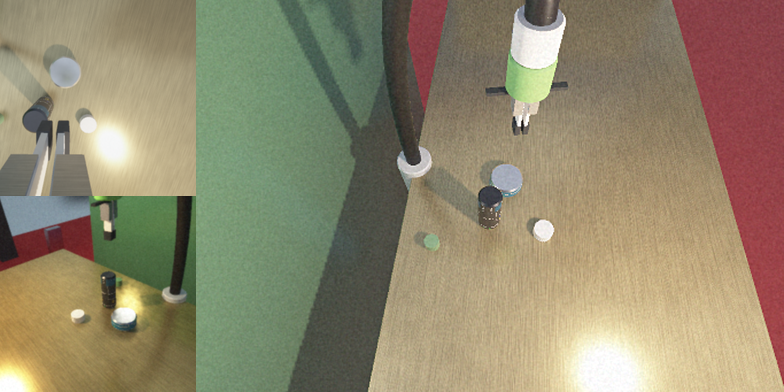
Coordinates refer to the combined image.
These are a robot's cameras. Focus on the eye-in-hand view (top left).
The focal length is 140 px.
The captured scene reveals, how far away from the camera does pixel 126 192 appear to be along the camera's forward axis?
51.1cm

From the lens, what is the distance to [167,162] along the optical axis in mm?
514

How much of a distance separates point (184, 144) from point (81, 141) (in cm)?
31.1

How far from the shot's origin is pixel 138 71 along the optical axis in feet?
1.425

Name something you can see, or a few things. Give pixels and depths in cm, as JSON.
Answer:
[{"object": "can", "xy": [64, 72], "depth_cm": 35.7}, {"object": "cap", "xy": [87, 123], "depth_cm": 41.0}]

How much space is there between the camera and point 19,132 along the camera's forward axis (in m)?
0.399

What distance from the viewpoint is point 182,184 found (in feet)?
1.774

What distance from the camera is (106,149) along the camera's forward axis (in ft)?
1.530

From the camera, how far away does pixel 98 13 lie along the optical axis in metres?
0.377

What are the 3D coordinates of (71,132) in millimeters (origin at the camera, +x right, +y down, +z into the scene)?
(-86, 105, 432)

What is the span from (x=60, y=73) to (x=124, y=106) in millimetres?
213

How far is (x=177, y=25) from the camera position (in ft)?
1.407

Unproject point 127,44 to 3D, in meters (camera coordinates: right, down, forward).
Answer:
(0.077, -0.151, 0.411)
